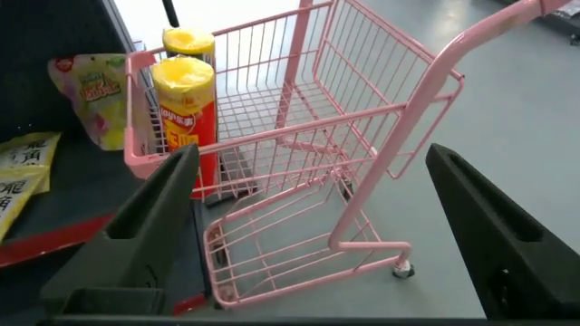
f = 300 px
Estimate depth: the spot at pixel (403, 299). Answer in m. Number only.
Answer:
0.962
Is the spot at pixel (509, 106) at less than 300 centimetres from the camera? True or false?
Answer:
True
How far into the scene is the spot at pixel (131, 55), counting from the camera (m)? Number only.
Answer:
0.540
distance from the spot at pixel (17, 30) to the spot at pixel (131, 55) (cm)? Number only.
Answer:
23.8
